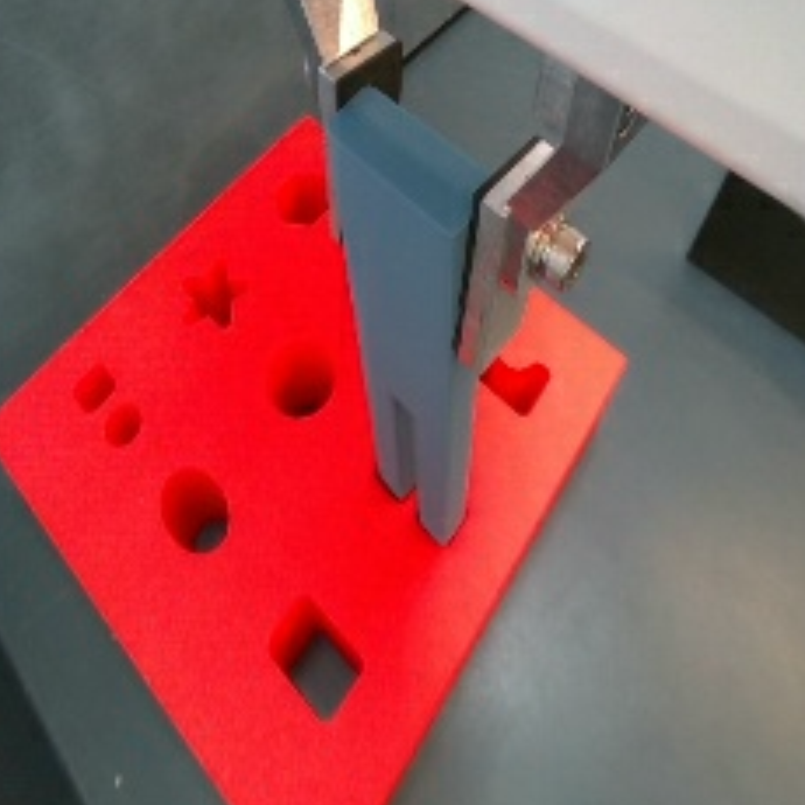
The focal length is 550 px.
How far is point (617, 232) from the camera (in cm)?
37.4
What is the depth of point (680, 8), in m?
0.062
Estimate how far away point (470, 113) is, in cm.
42.6
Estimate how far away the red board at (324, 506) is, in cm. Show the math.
Physical size ≈ 22.7 cm
Edges: (86, 328), (481, 623)
Size in the image = sqrt((481 - 86)^2 + (623 - 328)^2) = 493 px
Depth = focal length * physical size / size in the image = 550 * 22.7 / 493 = 25.3 cm
